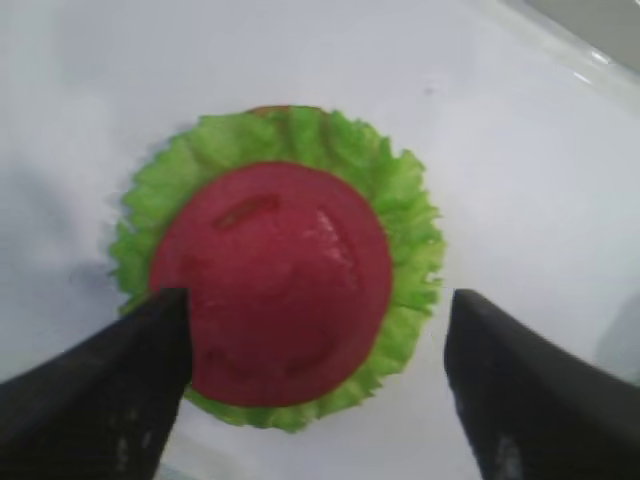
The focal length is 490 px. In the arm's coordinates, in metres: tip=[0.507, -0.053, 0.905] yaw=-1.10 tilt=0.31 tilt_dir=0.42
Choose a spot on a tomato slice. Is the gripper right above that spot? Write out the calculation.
Tomato slice: pixel (272, 280)
Spot straight below the gripper: (318, 299)
Error right in the image ≈ -0.015 m
Error up in the image ≈ 0.006 m
Image right, in the arm's axes = (cos(yaw), sin(yaw)) = (cos(-1.10), sin(-1.10)) = (0.454, -0.891)
Image up, in the arm's axes = (-sin(yaw), cos(yaw)) = (0.891, 0.454)
Move = error right * image right + error up * image up = -0.015 * (0.454, -0.891) + 0.006 * (0.891, 0.454) = (-0.001, 0.016) m
Target = tip + move = (0.507, -0.053) + (-0.001, 0.016) = (0.506, -0.037) m
Length of the move = sqrt((-0.001)^2 + 0.016^2) = 0.016 m
Lined up (within 0.02 m)? 0.016 < 0.02, so yes
